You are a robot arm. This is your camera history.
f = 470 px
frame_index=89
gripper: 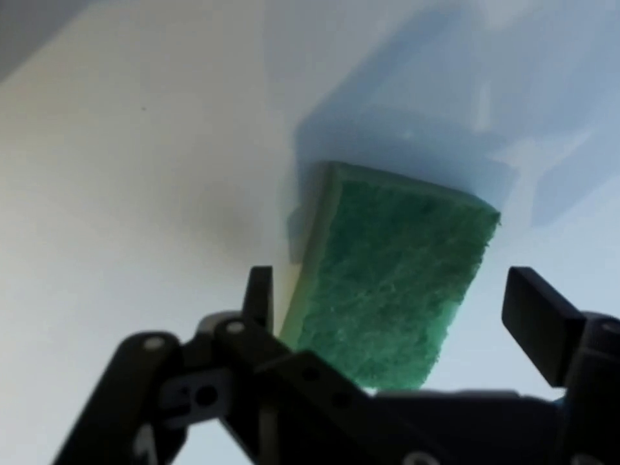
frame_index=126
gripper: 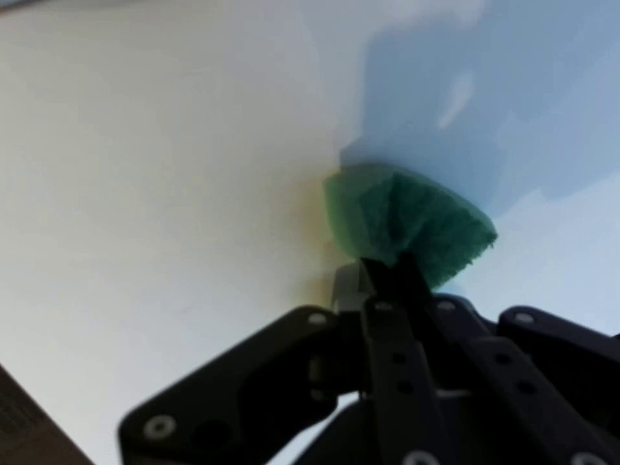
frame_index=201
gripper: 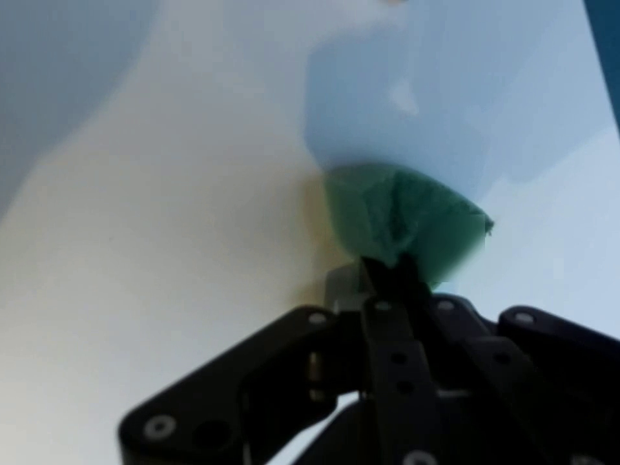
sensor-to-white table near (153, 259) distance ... 16 centimeters.
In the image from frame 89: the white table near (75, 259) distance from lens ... 16 centimeters.
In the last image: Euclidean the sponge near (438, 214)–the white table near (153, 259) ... 10 centimeters.
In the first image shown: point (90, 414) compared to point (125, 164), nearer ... Point (90, 414).
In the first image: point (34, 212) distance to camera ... 15 centimeters.
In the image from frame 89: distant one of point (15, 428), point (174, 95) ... Point (15, 428).
